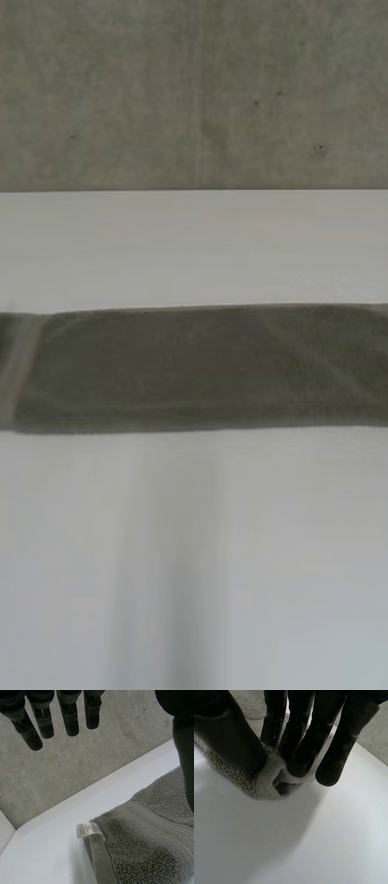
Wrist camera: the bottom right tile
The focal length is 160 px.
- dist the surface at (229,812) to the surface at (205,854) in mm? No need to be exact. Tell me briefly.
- Close to 60 millimetres.
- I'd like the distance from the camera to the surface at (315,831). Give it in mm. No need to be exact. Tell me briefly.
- It's 272 millimetres away.
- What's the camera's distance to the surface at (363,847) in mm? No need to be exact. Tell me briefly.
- About 301 millimetres from the camera.
